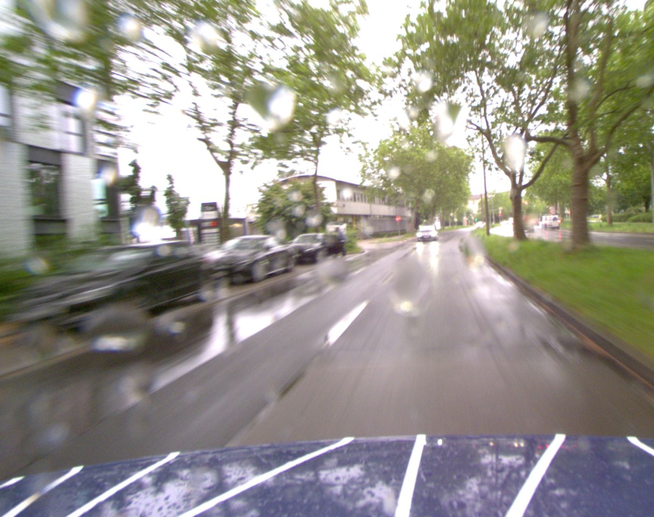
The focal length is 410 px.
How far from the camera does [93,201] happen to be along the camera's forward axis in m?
26.7

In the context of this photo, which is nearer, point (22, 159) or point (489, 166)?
point (22, 159)

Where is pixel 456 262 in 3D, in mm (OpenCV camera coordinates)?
(7045, 258, 21106)

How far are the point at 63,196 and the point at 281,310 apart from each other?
803 inches

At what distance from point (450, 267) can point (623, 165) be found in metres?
24.2

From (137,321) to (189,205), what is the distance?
20440mm

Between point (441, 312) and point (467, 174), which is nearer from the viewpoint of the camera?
point (441, 312)

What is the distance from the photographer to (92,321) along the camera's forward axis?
300 inches

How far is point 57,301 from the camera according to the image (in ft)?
24.9

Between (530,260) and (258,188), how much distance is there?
37944 mm

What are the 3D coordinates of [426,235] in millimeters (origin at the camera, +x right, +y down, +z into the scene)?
(9740, -2144, 38069)

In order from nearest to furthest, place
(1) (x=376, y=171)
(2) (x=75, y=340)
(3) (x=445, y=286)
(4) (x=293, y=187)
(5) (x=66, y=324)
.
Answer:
(5) (x=66, y=324), (2) (x=75, y=340), (3) (x=445, y=286), (4) (x=293, y=187), (1) (x=376, y=171)

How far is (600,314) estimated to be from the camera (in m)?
6.61

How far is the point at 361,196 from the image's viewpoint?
6693 cm

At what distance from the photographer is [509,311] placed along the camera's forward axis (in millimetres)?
8382

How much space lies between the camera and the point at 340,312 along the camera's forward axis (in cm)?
863

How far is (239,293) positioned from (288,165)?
1896 cm

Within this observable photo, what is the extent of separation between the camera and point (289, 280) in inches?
583

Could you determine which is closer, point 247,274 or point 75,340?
point 75,340

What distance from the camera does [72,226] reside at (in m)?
25.3

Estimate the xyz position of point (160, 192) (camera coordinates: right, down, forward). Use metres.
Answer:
(-8.23, -3.54, 24.06)

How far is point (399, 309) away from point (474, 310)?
1.88m

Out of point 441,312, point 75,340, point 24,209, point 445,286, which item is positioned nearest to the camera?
point 75,340
